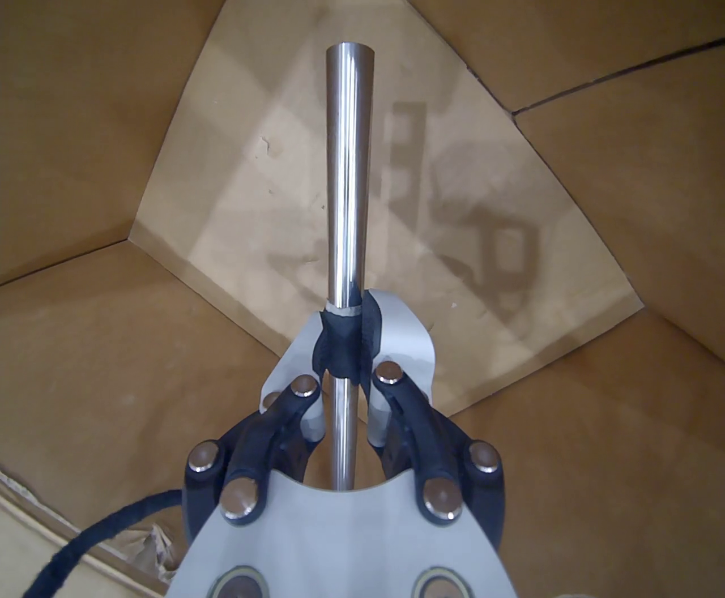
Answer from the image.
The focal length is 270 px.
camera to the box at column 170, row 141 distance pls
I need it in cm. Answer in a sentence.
The box at column 170, row 141 sits 17.1 centimetres from the camera.
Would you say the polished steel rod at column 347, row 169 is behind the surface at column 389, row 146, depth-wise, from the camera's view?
no
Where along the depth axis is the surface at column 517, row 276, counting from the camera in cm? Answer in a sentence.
The range from the camera to the surface at column 517, row 276 is 16.7 centimetres.
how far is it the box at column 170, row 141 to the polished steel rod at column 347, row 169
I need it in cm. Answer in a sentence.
The direct distance between the box at column 170, row 141 and the polished steel rod at column 347, row 169 works out to 14.7 centimetres.
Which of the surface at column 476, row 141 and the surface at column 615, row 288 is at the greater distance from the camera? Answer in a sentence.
Between the surface at column 476, row 141 and the surface at column 615, row 288, the object deeper in the scene is the surface at column 615, row 288.
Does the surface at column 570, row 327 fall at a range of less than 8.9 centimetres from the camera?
no
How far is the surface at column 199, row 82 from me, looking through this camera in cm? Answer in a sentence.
The picture puts the surface at column 199, row 82 at a depth of 15.2 centimetres.
